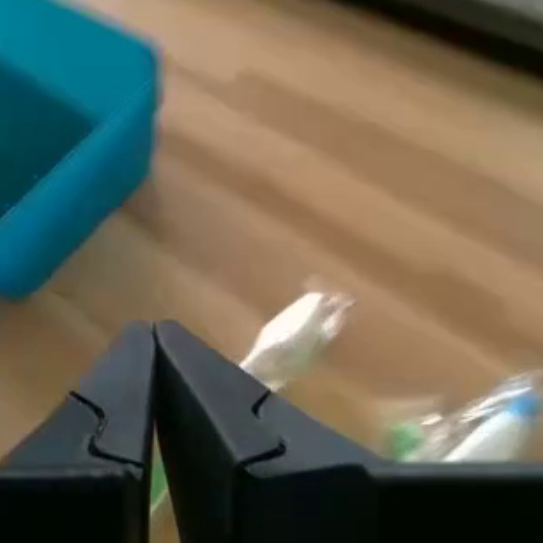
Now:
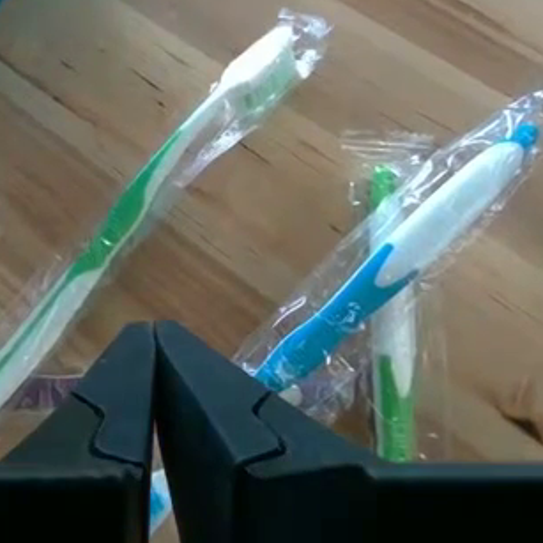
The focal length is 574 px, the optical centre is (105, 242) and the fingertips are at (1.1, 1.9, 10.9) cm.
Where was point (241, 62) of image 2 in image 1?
[276, 324]
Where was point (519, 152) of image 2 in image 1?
[523, 422]
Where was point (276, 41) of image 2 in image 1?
[306, 309]
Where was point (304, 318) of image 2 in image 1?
out of view
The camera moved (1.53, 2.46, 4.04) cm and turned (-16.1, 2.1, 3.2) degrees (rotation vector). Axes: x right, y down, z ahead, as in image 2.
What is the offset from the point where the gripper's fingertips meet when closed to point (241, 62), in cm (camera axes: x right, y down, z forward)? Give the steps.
Match in image 1: (276, 324)
Lens distortion: small
Without the rotation = (276, 324) rotated by (16.1, -2.1, -3.2) degrees = (253, 153)
Shift in y = 153 - 62 = 91 px
Pixels from centre = 153 - 242 = -89 px
Depth = (focal length × move down - pixels from centre × move ahead) / shift = (574 × 2.46 - (-89) × 4.04) / 91 = (1412.04 - (-359.56)) / 91 = 1771.6 / 91 = 19.5 cm
Right of the camera = (x - centre x) × depth / focal length = (241 - 105) × 19.5 / 574 = 4.6 cm
Down from the camera = (y - centre y) × depth / focal length = (62 - 242) × 19.5 / 574 = -6.1 cm
From the fingertips = (right, down, depth) - fingertips = (4.6, -6.1, 19.5) - (1.1, 1.9, 10.9) = (3.5, -8.0, 8.6) cm
Would closing now pinch that exact spot? no
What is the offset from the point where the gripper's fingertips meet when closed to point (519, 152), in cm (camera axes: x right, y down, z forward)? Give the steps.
Match in image 1: (523, 422)
Lens distortion: small
Without the rotation = (523, 422) rotated by (16.1, -2.1, -3.2) degrees = (480, 232)
Shift in y = 232 - 152 = 80 px
Pixels from centre = 232 - 242 = -10 px
Depth = (focal length × move down - pixels from centre × move ahead) / shift = (574 × 2.46 - (-10) × 4.04) / 80 = (1412.04 - (-40.4)) / 80 = 1452.44 / 80 = 18.2 cm
Right of the camera ≈ 13.3 cm
Down from the camera ≈ -2.9 cm
From the fingertips = (right, down, depth) - fingertips = (13.3, -2.9, 18.2) - (1.1, 1.9, 10.9) = (12.2, -4.8, 7.3) cm
Would closing now pinch that exact spot? no
